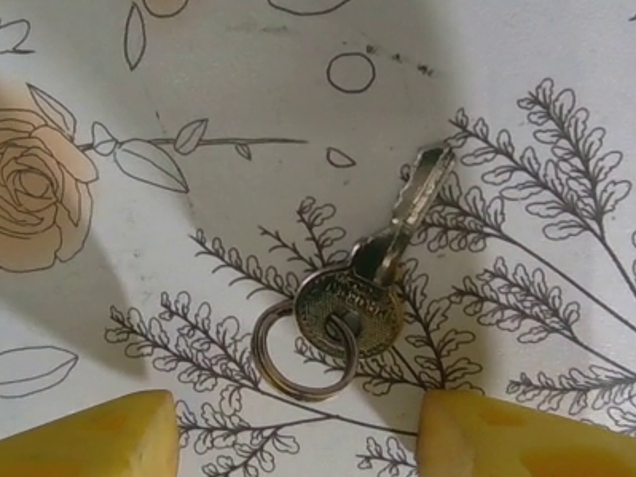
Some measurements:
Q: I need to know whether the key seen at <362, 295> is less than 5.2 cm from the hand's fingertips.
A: Yes
